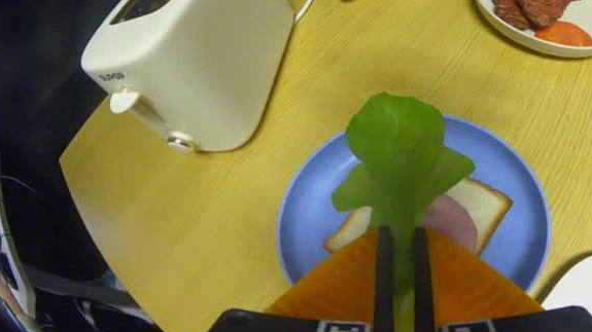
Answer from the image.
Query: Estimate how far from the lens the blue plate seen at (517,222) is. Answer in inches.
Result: Roughly 8.3 inches
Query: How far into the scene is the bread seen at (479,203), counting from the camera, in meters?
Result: Roughly 0.215 meters
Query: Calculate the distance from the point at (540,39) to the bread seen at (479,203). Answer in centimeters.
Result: Roughly 20.0 centimeters
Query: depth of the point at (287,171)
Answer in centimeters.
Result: Roughly 31.8 centimeters
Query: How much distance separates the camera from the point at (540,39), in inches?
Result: Roughly 9.4 inches
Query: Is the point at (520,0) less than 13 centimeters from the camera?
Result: No
